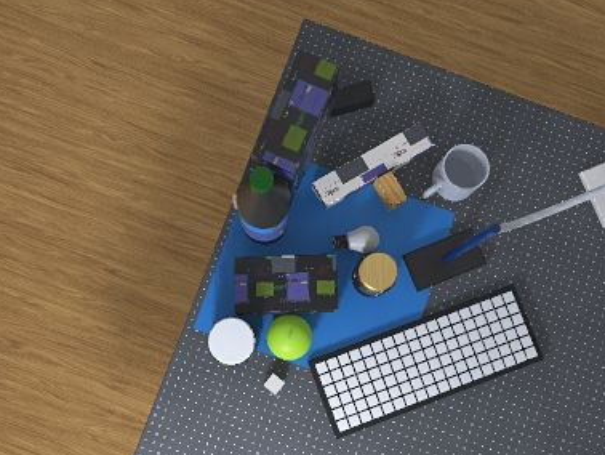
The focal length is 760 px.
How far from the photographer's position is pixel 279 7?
1.965 m

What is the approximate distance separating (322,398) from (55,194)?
0.981 metres

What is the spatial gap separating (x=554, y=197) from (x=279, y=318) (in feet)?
1.654

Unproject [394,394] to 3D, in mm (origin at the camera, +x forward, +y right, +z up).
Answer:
(1198, 145, -264)

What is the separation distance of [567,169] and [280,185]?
0.532 m

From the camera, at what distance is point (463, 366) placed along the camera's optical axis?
1209 mm

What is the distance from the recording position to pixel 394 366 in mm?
1205

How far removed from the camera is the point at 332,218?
126.1cm

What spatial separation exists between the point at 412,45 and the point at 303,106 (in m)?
0.990

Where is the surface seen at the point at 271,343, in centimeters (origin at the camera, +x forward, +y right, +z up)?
(117.1, -4.8, -17.9)

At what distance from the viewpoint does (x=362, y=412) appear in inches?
46.89

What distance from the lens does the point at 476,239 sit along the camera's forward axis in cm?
102.9

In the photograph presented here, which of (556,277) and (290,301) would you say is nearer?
(290,301)

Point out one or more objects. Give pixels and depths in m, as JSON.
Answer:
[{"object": "keyboard", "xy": [424, 361], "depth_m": 1.211}, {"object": "box", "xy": [372, 165], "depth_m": 1.243}, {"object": "jar", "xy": [232, 342], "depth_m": 1.116}, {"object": "block", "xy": [352, 98], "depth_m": 1.256}]

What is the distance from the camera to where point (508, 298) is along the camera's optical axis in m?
1.231

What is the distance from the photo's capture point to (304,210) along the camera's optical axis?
1.262m
